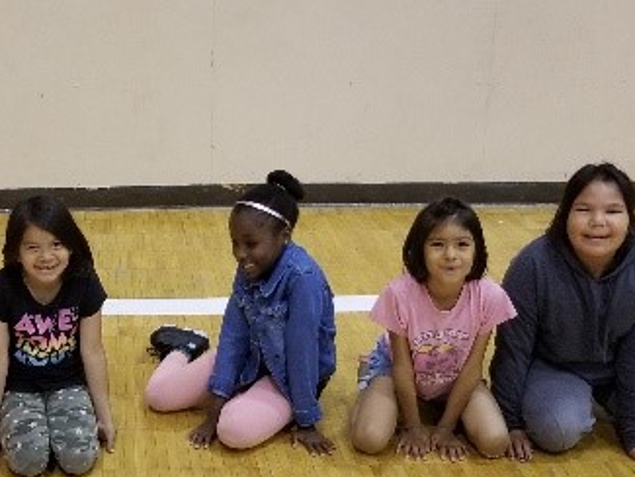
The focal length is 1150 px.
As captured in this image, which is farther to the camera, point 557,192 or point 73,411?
point 557,192

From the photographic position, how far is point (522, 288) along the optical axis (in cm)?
331

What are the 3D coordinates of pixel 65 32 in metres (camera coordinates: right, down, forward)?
(-1.24, -1.03, 5.64)

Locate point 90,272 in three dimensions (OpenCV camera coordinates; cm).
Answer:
(-62, 9, 314)

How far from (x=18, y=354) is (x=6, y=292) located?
20 cm

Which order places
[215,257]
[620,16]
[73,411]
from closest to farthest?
[73,411]
[215,257]
[620,16]

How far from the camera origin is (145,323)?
4.26 metres

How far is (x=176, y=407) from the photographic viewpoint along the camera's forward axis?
3527mm

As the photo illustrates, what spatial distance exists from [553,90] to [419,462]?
3.28 m

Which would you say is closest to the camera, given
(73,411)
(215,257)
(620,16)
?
(73,411)

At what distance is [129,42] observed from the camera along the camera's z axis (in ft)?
18.7

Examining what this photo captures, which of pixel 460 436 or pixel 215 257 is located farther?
pixel 215 257

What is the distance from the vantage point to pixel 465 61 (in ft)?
19.7

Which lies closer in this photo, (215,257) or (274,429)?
(274,429)

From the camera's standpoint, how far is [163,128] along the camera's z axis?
5.87 metres

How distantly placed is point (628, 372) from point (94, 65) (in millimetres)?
3321

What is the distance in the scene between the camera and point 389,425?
3297mm

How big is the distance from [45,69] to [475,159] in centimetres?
226

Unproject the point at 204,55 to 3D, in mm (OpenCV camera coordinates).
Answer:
(-568, -916, 5795)

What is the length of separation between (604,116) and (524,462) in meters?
3.26

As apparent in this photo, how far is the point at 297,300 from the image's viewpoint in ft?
10.4

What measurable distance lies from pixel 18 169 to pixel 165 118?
0.80 m

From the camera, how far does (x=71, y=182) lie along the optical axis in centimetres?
587
